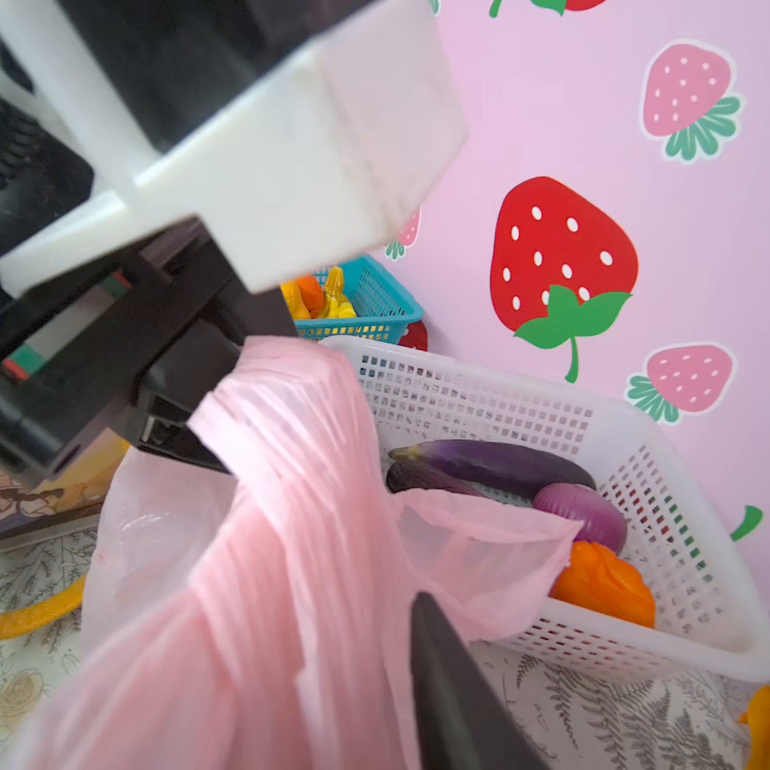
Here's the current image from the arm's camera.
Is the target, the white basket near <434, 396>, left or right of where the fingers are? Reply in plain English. The white basket is positioned to the gripper's right.
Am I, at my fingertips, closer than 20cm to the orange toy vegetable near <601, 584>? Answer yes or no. No.
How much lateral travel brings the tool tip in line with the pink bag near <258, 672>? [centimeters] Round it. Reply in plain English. To be in line with the pink bag, the fingertips should slide 1cm left.
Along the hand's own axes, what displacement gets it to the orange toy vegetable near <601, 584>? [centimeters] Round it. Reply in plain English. The hand-frame displacement from the fingertips to the orange toy vegetable near <601, 584> is 20cm right, 19cm down and 16cm forward.
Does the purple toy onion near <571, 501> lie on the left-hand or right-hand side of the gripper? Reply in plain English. Horizontally, the purple toy onion near <571, 501> is offset from the gripper to the right.
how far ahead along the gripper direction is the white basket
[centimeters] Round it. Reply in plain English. The white basket lies ahead of the gripper tips, along the gripper axis, by 36cm.
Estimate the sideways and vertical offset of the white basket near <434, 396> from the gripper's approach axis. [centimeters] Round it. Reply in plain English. The sideways and vertical offset from the gripper's axis to the white basket near <434, 396> is 12cm right and 15cm down.
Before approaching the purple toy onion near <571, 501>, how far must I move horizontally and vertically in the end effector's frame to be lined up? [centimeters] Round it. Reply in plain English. To line the gripper up with the purple toy onion near <571, 501> in its own frame, it should move 21cm right and 18cm down.
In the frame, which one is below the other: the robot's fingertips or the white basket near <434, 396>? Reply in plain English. The robot's fingertips appear below the white basket near <434, 396> in the frame.
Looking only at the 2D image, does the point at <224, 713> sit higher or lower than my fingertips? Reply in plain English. In the 2D image, the point at <224, 713> appears lower than the fingertips.
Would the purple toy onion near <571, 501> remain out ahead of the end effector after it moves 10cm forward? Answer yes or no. Yes.
